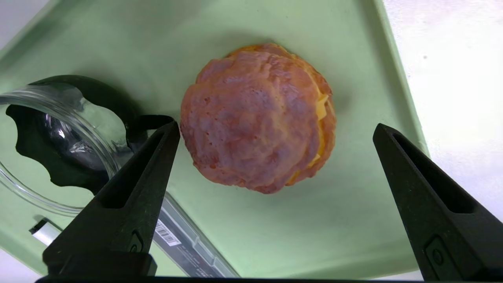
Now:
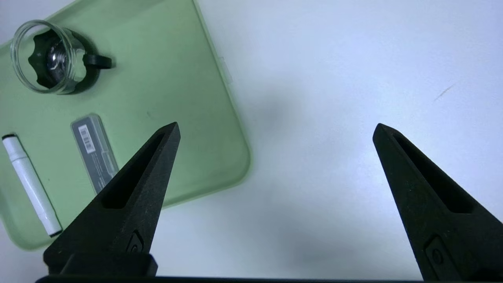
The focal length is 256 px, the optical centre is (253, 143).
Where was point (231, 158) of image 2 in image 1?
[399, 230]
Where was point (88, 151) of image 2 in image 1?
[170, 244]
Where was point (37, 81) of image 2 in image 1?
[52, 181]
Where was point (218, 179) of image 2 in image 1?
[374, 253]
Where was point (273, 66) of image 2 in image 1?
out of view
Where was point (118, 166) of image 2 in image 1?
[215, 244]
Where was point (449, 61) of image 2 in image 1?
out of view
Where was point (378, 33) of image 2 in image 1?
out of view
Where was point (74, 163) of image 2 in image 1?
hidden
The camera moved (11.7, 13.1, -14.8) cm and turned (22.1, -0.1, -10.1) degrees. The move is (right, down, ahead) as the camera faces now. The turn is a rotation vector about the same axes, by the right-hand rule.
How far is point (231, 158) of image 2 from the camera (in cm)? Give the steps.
Same point in image 1: (399, 230)
Lens distortion: small
With the camera's turn undone = (399, 230) rotated by (-22.1, 0.1, 10.1) degrees = (408, 400)
Parallax in y = 400 − 158 = 242 px
Pixels from centre = 400 − 143 = 257 px
Depth = (focal length × move down − pixels from centre × move ahead) / parallax = (256 × 13.1 − 257 × (-14.8)) / 242 = (3353.6 − (-3803.6)) / 242 = 7157.2 / 242 = 29.6 cm
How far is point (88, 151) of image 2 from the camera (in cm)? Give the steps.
Same point in image 1: (170, 244)
Lens distortion: small
With the camera's turn undone = (170, 244) rotated by (-22.1, 0.1, 10.1) degrees = (117, 363)
Parallax in y = 363 − 151 = 212 px
Pixels from centre = 363 − 143 = 220 px
Depth = (focal length × move down − pixels from centre × move ahead) / parallax = (256 × 13.1 − 220 × (-14.8)) / 212 = (3353.6 − (-3256)) / 212 = 6609.6 / 212 = 31.2 cm
